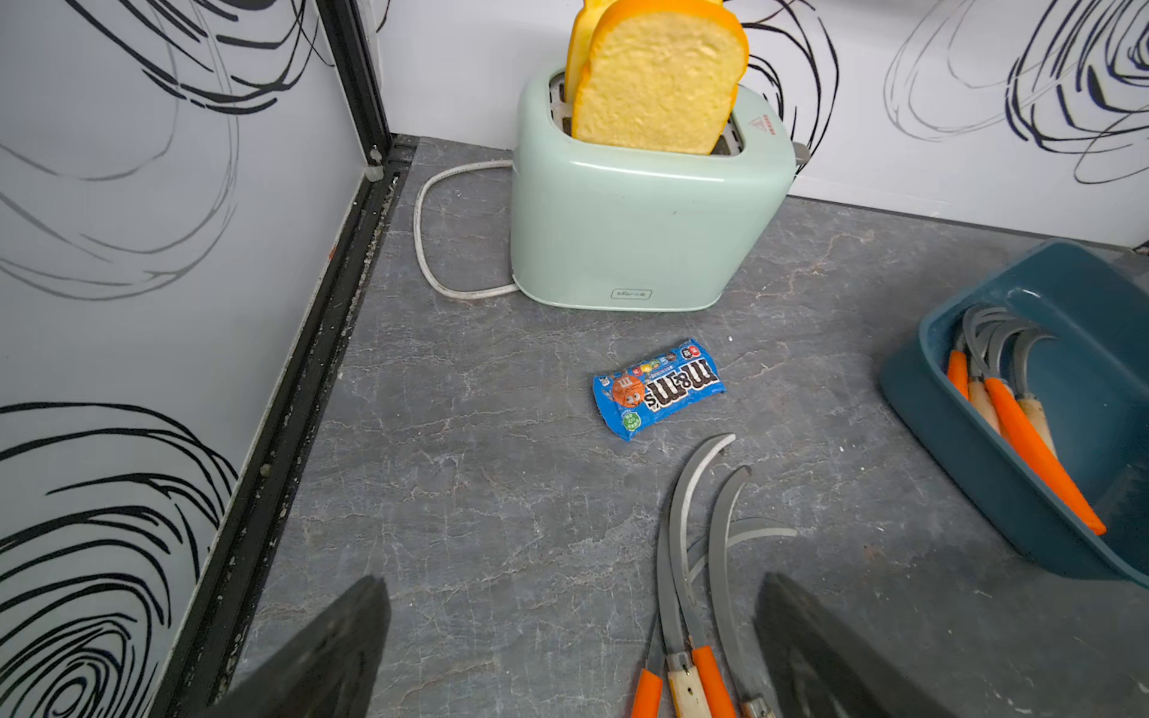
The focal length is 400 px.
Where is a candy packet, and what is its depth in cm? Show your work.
Position in the image: (657, 388)
Edges: (644, 361), (670, 415)
Size in the image = √((670 - 644)² + (415 - 361)²) = 60 px
True size ≈ 5.3 cm
Depth = focal length × true size / size in the image = 400 × 5.3 / 60 = 35.3 cm
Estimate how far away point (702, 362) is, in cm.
39.2
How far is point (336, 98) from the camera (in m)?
0.451
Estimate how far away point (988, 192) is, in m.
0.581
